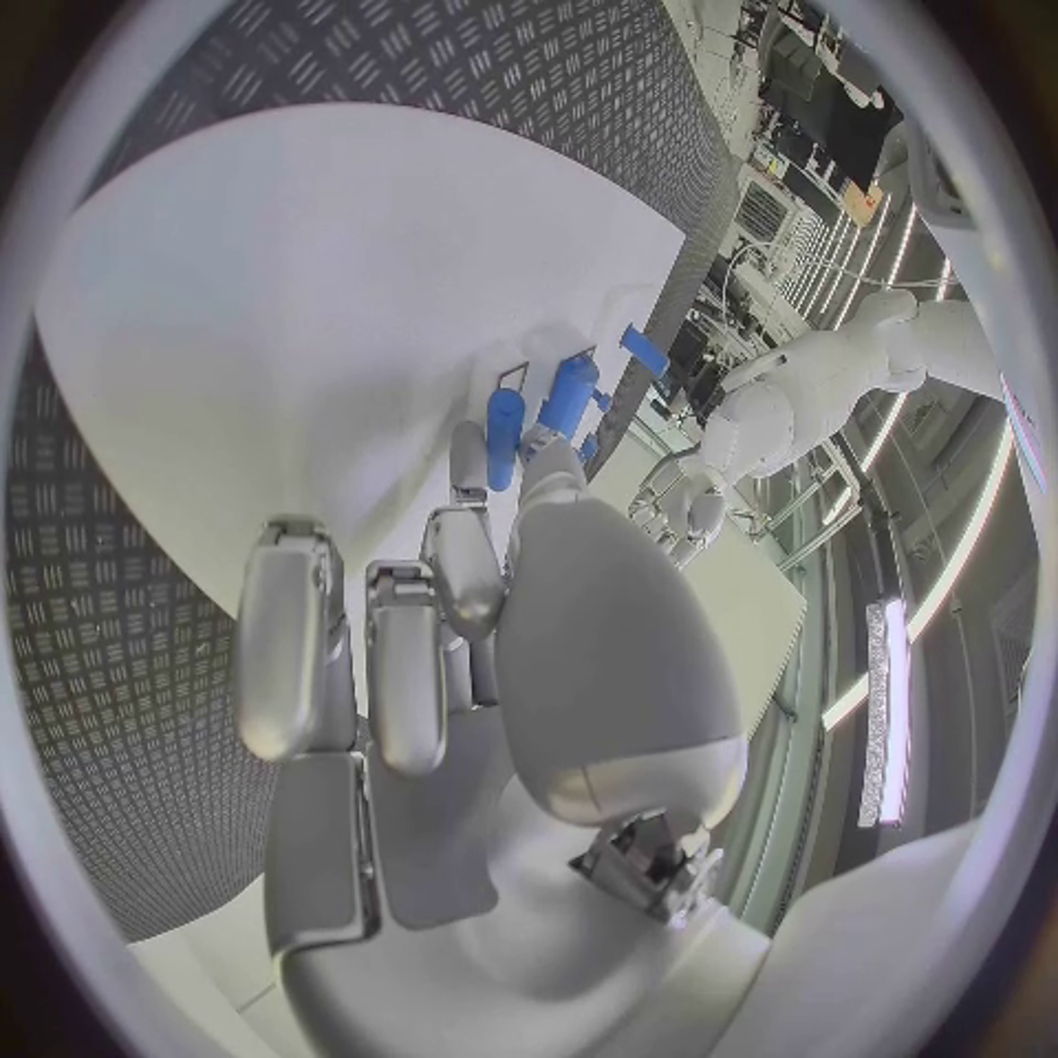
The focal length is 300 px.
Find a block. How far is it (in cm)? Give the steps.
Pixel: (574, 391)
Endpoints: (552, 386), (589, 401)
Apparent size = √((589 - 552)² + (401 - 386)²) = 40 px
Actual size ≈ 1.9 cm
Distance = focal length · actual size / apparent size = 300 · 1.9 / 40 = 14.2 cm
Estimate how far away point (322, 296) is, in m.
0.05
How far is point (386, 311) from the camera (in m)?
0.07
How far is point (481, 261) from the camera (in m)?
0.08
